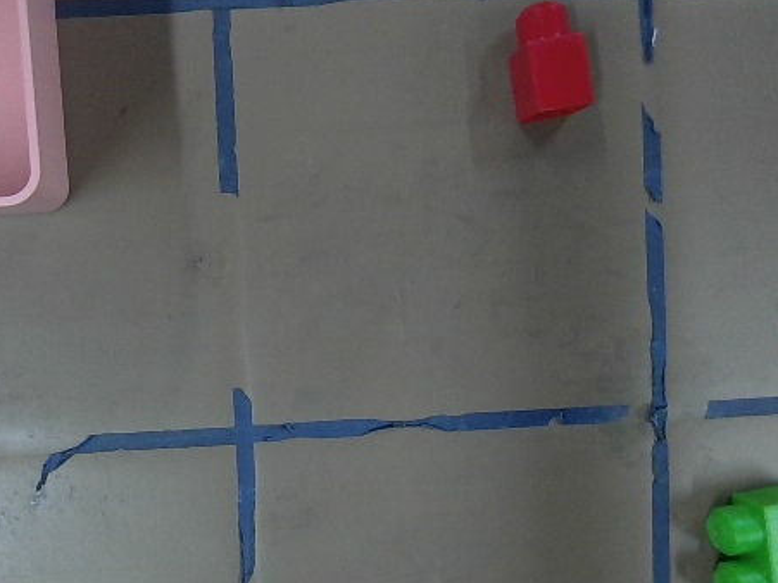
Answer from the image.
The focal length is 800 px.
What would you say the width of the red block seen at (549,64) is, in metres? 0.040
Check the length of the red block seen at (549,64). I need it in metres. 0.061
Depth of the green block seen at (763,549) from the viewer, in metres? 0.437
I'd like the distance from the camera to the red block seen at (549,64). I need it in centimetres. 41.3
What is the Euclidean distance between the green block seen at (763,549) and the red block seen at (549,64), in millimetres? 288
